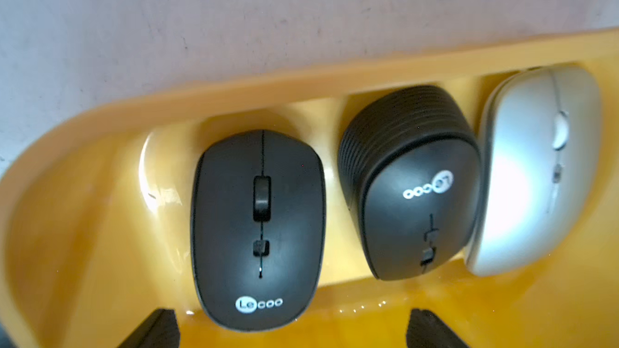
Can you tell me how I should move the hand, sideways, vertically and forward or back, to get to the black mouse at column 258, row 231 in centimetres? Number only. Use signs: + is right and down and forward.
-1.3, -0.5, 3.7
